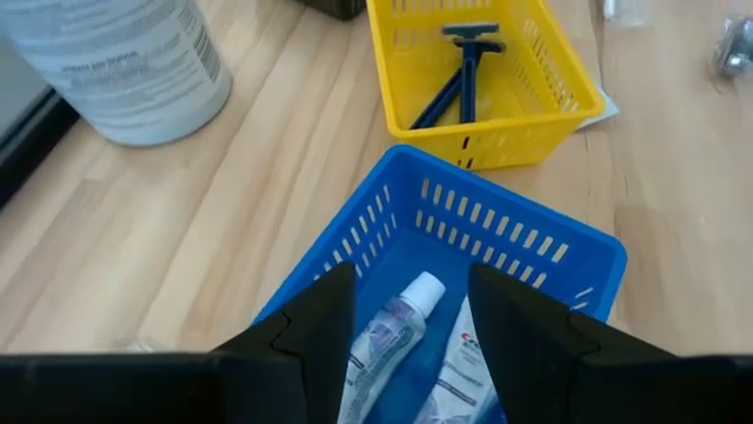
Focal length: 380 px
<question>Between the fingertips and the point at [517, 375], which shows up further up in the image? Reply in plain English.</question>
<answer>In the image, the fingertips appear further up.</answer>
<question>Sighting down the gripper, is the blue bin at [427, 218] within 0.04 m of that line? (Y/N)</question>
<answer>Y</answer>
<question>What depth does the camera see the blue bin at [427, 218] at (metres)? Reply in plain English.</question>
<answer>Roughly 0.211 m from the viewpoint.</answer>
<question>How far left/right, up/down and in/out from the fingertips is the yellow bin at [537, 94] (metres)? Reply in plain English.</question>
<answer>I'd say 0.094 m right, 0.045 m up and 0.168 m forward.</answer>
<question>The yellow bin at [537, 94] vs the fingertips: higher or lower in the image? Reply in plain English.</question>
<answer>In the image, the yellow bin at [537, 94] appears higher than the fingertips.</answer>
